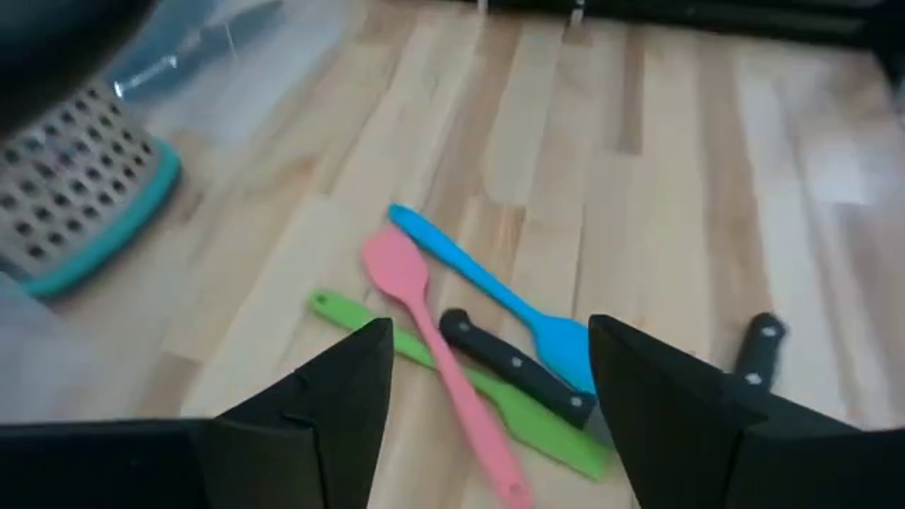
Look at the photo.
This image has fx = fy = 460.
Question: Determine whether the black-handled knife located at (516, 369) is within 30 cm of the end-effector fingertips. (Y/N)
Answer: Y

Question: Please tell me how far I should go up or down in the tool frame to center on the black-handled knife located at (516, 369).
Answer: down 10.1 cm

